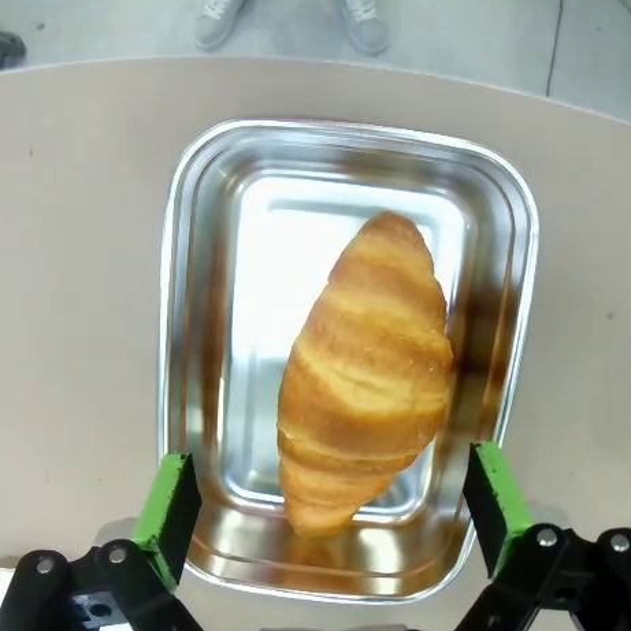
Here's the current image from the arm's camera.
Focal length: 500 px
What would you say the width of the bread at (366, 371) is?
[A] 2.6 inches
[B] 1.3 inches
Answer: A
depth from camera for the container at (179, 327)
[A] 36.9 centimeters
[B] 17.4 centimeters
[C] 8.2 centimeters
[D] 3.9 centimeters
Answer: B
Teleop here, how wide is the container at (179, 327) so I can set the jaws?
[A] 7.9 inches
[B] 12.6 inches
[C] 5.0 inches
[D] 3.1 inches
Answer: C
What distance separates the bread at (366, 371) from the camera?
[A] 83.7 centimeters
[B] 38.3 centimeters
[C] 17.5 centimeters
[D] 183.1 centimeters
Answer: C
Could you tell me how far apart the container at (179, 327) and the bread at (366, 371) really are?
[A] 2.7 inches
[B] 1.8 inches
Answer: A
